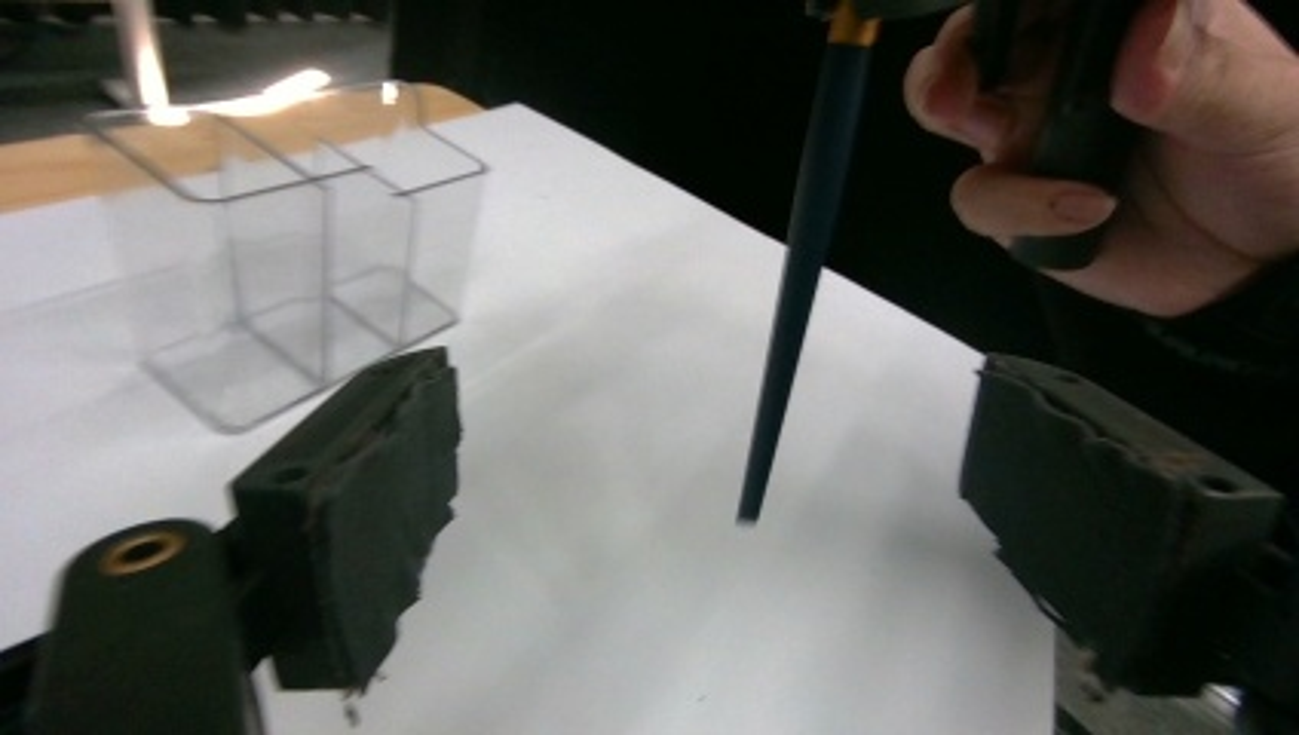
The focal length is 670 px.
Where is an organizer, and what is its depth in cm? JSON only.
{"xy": [295, 212], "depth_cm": 22.0}
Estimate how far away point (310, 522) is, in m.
0.064
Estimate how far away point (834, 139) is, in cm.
11.9
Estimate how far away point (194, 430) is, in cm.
25.1
